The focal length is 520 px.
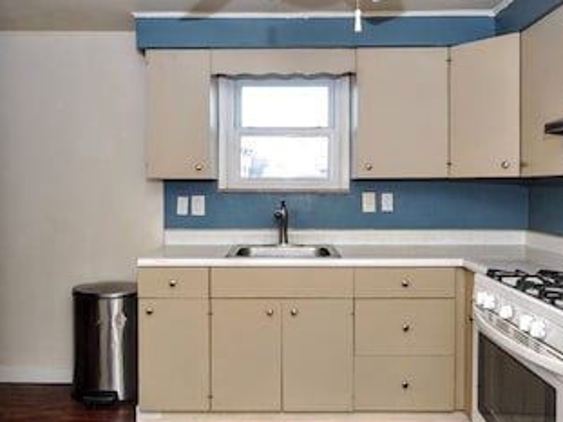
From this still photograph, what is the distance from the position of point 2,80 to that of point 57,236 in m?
1.08

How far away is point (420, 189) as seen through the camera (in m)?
3.27

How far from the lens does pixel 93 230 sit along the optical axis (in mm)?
3420

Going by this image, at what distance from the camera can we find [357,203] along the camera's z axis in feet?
10.8

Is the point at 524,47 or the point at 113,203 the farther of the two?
the point at 113,203

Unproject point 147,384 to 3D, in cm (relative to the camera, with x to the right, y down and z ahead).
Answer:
(-71, 92, 279)

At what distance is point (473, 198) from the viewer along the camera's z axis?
327 cm

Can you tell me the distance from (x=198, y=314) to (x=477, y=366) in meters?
1.39

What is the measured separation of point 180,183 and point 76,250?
0.83 meters

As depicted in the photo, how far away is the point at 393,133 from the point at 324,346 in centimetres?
127

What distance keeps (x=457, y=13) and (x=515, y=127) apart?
812 mm

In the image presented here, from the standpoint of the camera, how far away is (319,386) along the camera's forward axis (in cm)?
278

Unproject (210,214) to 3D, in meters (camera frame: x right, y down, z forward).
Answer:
(-0.45, 0.02, 3.33)

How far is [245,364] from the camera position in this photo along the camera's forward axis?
109 inches

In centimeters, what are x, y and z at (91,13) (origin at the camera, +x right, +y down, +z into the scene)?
(-111, -116, 300)

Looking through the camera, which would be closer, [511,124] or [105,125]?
[511,124]

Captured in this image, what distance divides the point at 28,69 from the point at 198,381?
2.27 m

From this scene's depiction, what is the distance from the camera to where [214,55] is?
3029 mm

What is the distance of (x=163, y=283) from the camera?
276 centimetres

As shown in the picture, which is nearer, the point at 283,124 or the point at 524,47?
the point at 524,47

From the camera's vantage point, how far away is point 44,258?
3.43 m
